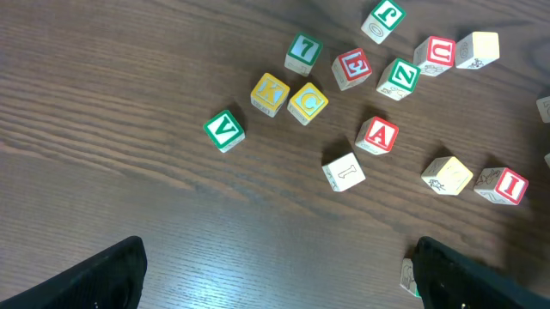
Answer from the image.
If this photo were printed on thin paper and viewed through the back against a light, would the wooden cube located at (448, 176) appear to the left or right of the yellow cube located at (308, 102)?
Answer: Left.
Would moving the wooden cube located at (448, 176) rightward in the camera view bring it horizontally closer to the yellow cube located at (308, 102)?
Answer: No.
